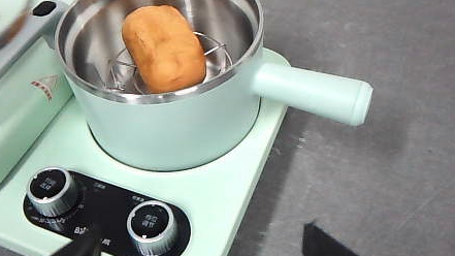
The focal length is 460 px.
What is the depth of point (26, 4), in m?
0.473
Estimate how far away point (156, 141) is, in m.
0.340
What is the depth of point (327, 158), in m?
0.431
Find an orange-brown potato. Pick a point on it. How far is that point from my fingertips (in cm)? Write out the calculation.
Where the fingertips would meet: at (203, 241), depth ~ 12.3 cm
Orange-brown potato: at (163, 45), depth ~ 34.1 cm
Ahead = object depth - fingertip depth = 34.1 - 12.3 = 21.8 cm
Right of the fingertips ~ -2.8 cm
Down from the fingertips ~ -9.1 cm
Distance = sqrt(ahead**2 + right**2 + down**2) = sqrt(21.8**2 + (-2.8)**2 + (-9.1)**2) = 23.8 cm
